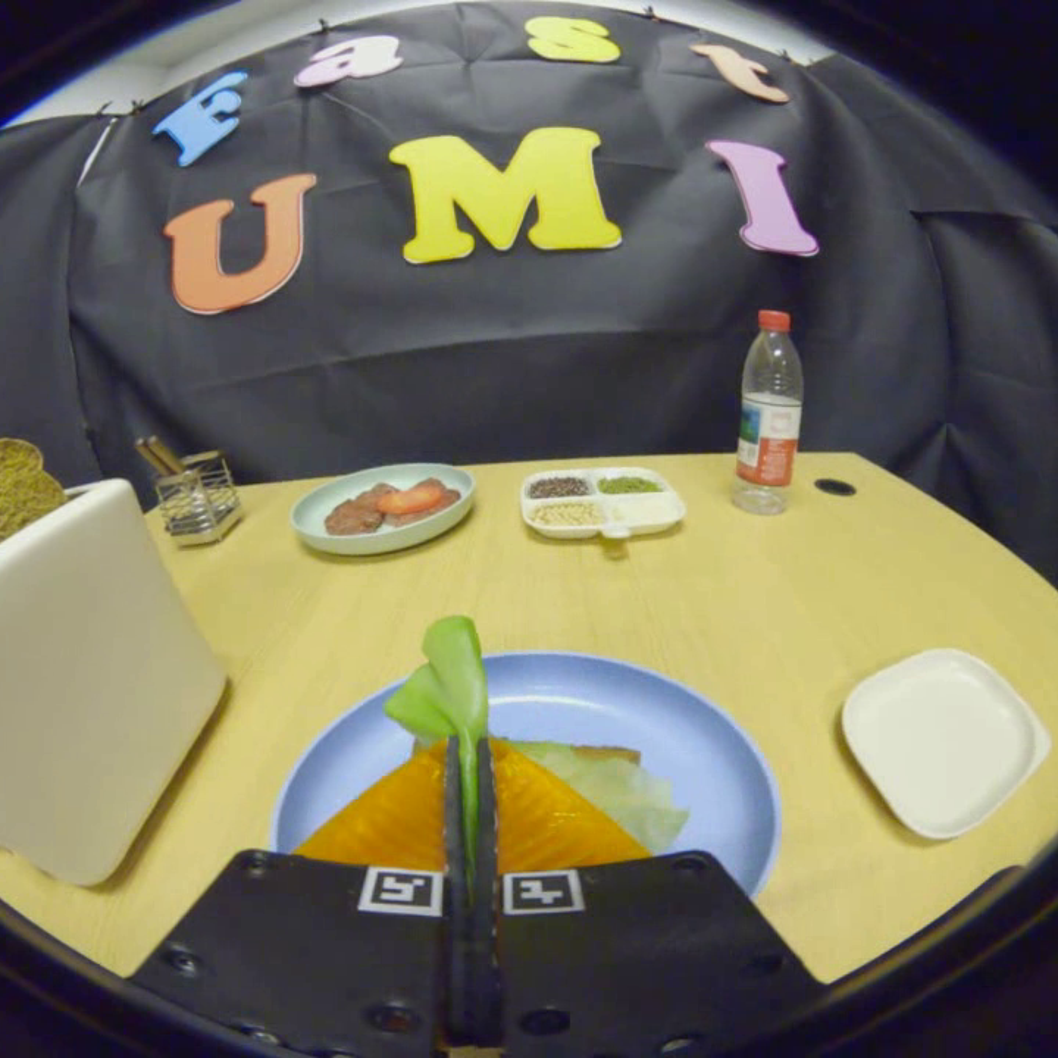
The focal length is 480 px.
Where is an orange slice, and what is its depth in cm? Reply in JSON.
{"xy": [550, 830], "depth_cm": 8.6}
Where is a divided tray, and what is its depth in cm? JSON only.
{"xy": [603, 504], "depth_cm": 46.5}
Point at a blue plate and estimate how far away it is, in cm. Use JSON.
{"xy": [711, 735], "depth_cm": 17.8}
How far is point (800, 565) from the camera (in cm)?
34.4
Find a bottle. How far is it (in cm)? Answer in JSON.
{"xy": [770, 415], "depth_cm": 39.0}
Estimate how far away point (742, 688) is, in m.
0.235
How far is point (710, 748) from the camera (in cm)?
17.4
